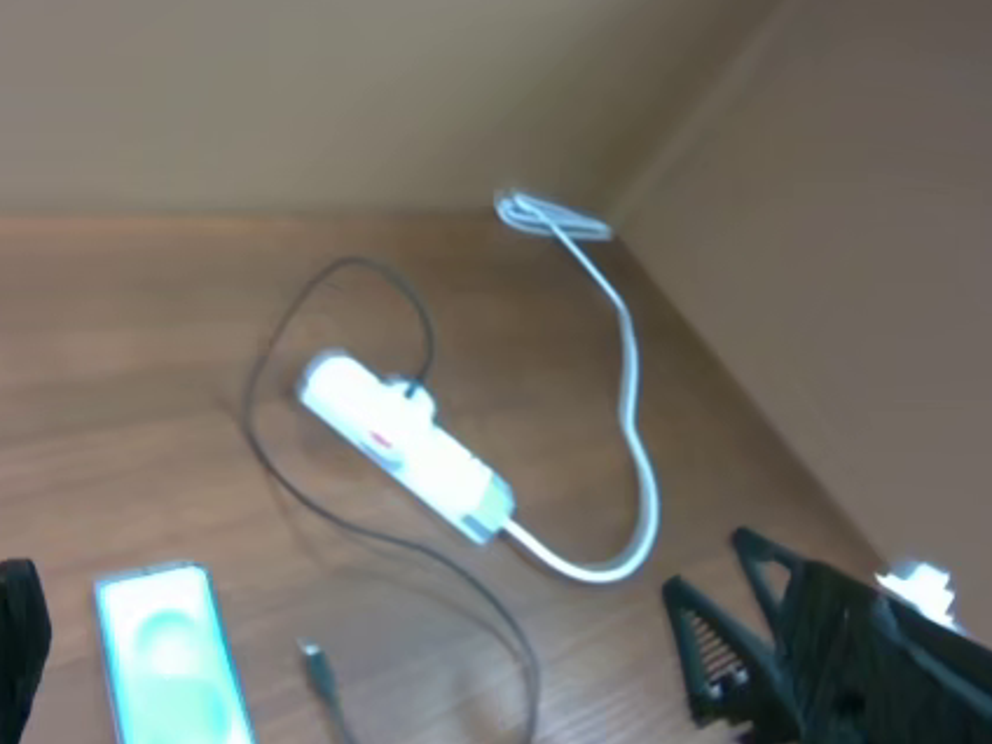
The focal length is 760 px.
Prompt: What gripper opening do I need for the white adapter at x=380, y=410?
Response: approx. 0.064 meters

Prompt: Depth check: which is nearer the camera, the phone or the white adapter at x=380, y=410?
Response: the phone

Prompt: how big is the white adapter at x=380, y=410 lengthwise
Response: approx. 0.216 meters

